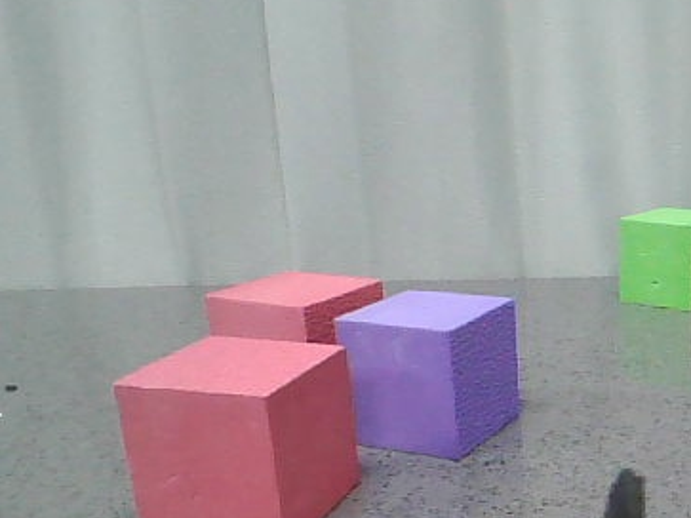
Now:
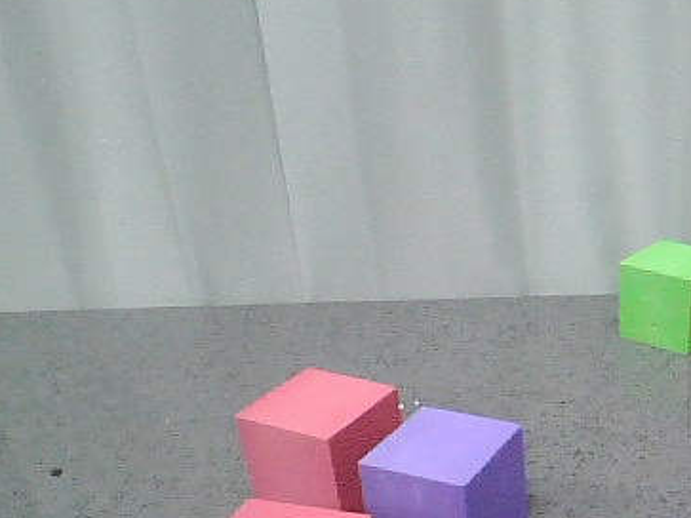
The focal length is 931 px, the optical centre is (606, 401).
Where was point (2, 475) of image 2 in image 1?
out of view
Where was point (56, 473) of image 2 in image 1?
[10, 388]
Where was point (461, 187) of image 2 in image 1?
[459, 162]
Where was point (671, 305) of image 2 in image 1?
[672, 257]
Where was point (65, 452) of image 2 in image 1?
[23, 375]
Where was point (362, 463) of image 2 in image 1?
[339, 320]
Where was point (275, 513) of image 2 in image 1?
[236, 344]
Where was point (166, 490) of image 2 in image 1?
hidden
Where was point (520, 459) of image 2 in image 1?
[512, 339]
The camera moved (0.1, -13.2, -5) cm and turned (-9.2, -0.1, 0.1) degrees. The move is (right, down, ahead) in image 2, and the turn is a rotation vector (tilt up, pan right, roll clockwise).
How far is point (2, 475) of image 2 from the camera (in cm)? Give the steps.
Same point in image 1: out of view, so can't triangulate
Depth by eye ≈ 56.3 cm
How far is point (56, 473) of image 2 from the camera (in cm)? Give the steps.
Same point in image 1: (10, 388)
Lens distortion: small
Corrected for the turn = (10, 388) rotated by (9.2, 0.1, -0.1) degrees = (3, 238)
Parallax in y = 238 − 473 = -235 px
Pixels from centre = 238 − 401 = -163 px
Depth = (focal length × move down − pixels from centre × move ahead) / parallax = (931 × (-13.2) − (-163) × (-5)) / (-235) = (-12289.2 − 815) / (-235) = -13104.2 / (-235) = 55.8 cm
